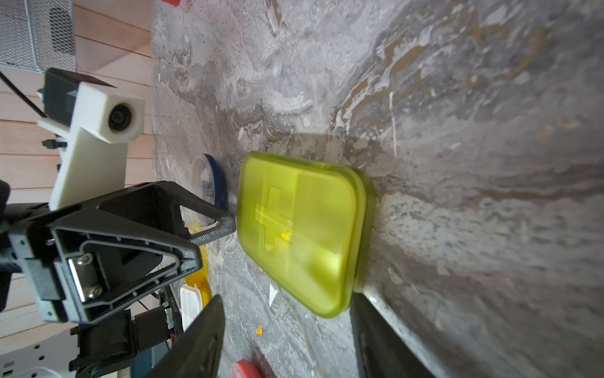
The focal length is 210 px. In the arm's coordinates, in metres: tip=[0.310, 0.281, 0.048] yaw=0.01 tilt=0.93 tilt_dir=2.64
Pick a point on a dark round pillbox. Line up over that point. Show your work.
Dark round pillbox: pixel (209, 186)
Spot straight below the gripper: (310, 296)
Gap right in the picture ≈ -0.151 m
Gap up in the picture ≈ 0.044 m
Picture right, in the arm's axes = (cos(yaw), sin(yaw)) = (cos(0.01), sin(0.01)) = (1.000, 0.010)
Picture up, in the arm's axes = (-sin(yaw), cos(yaw)) = (-0.010, 1.000)
Move = gap right × picture right + gap up × picture up = -0.151 × (1.000, 0.010) + 0.044 × (-0.010, 1.000) = (-0.151, 0.042) m
Goal = tip + move = (0.310, 0.281) + (-0.151, 0.042) = (0.159, 0.323) m
Length of the move = √((-0.151)² + 0.042²) = 0.157 m
Lined up already (within 0.02 m)? 0.157 ≥ 0.02, so no
